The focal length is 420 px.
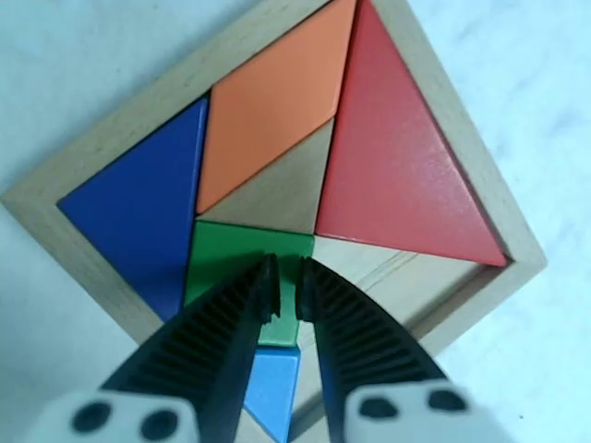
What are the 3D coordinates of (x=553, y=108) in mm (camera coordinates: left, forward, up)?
(-87, 146, 40)

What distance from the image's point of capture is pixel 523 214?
0.462 ft

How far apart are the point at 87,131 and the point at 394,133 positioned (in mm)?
86

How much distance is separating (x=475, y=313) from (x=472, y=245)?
0.03 m

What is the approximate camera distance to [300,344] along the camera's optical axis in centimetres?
13.9

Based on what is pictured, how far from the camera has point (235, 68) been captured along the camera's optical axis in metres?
0.11

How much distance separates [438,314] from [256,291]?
0.236ft

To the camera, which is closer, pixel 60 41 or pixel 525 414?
pixel 60 41

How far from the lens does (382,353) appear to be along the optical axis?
9.0cm

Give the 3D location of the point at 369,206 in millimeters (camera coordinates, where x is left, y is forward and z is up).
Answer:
(-20, 128, 5)

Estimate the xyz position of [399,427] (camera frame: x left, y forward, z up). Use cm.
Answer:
(-1.6, 6.9, -3.4)

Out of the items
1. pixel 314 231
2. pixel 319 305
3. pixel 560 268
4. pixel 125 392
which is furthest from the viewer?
pixel 560 268

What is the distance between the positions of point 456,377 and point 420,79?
0.11 meters

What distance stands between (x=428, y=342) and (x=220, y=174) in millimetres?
90

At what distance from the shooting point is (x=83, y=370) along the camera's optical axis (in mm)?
128

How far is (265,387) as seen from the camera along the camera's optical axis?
5.14 inches

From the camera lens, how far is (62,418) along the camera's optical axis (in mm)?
69

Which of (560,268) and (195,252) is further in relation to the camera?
(560,268)

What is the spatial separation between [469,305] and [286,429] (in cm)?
7.4

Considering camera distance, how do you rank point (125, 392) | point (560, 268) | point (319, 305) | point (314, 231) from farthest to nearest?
point (560, 268) > point (314, 231) > point (319, 305) > point (125, 392)

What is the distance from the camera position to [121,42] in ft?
0.38

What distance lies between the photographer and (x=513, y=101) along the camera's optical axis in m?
0.14
